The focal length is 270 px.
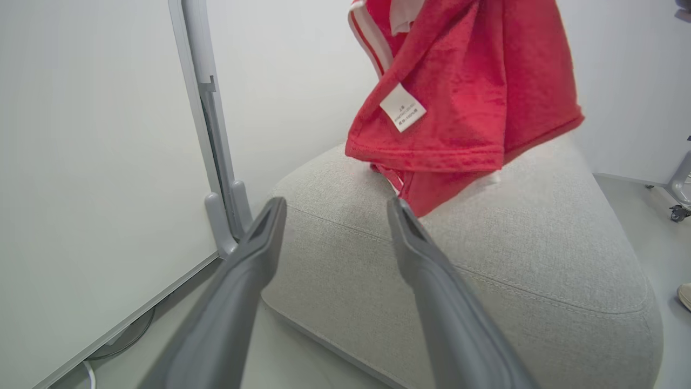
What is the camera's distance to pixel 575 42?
92.3 cm

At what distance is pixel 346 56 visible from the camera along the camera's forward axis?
1.03 meters

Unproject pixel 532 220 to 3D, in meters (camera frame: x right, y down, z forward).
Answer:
(0.238, 0.043, 0.332)

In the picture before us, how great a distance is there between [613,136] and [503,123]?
4.190 feet

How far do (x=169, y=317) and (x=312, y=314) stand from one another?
41.6 cm

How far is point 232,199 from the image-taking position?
27.73 inches

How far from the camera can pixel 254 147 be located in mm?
733

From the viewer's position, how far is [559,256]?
0.936 ft

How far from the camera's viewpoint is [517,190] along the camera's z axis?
0.39 metres

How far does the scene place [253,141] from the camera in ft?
2.37

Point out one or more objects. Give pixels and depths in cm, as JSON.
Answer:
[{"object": "white care label", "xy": [402, 108], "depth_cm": 20.2}]

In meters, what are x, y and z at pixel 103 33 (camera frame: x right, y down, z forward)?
(-0.379, -0.241, 0.391)

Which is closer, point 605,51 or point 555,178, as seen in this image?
point 555,178

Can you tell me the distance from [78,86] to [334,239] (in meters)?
0.45

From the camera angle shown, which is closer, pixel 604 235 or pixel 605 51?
pixel 604 235

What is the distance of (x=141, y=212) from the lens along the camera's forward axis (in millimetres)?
505

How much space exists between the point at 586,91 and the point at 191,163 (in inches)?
53.90

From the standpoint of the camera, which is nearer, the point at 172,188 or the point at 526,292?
the point at 526,292
